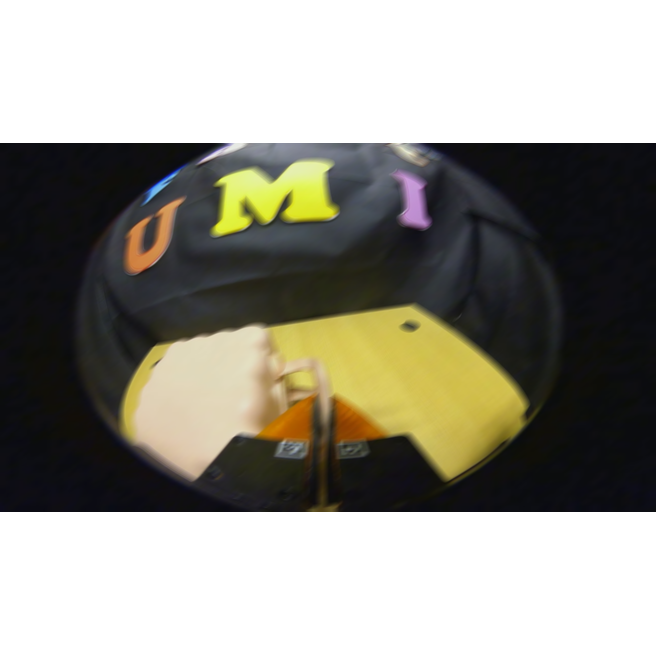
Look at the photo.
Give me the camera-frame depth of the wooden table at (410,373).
29.3 cm
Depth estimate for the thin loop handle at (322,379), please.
14.1 cm
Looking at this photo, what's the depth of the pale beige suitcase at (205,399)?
9.6 cm
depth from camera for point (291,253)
37.0 cm
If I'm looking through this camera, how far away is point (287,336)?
43.3 cm
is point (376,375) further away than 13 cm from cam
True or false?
true
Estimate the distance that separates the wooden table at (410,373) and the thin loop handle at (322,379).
24.0 cm
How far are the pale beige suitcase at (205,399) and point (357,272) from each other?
47.4 cm
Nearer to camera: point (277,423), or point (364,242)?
point (277,423)
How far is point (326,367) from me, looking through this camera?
33.1 cm
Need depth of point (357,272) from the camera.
44.6 cm
